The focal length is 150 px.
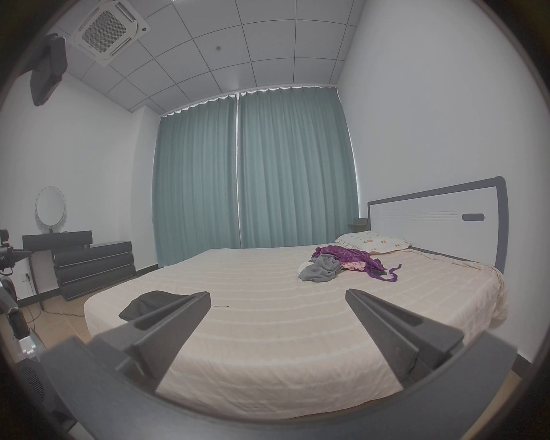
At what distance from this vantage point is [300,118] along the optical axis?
195.1 cm

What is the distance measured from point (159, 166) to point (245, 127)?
167.7cm

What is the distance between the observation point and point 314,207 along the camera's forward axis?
1.965 metres

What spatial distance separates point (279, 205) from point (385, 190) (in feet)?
4.191

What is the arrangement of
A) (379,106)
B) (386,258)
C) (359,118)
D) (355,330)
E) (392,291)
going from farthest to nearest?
(359,118), (379,106), (386,258), (392,291), (355,330)

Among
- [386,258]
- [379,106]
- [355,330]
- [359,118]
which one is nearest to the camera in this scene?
[355,330]

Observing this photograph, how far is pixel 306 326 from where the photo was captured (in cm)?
38.7

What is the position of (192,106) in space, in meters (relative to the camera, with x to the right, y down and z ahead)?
(-1.515, -2.090, 2.104)

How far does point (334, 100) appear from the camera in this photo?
1908 mm

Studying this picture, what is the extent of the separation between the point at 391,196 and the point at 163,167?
3.301 metres

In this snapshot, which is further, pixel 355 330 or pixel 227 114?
pixel 227 114

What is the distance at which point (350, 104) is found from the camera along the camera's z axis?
1624 mm

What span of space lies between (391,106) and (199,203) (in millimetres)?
2607

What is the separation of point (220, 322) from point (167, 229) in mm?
2378

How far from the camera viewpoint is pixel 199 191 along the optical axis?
6.857 ft

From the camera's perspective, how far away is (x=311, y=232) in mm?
1975

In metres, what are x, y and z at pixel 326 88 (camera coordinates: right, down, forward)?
(0.876, -2.216, 1.914)

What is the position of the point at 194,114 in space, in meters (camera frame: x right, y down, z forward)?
(-1.439, -1.884, 2.100)

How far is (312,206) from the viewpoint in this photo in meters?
1.967

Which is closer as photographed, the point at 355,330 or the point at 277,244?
the point at 355,330

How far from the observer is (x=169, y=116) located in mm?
2142

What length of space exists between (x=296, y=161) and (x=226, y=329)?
2.011 metres

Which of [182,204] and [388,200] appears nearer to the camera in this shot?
[388,200]
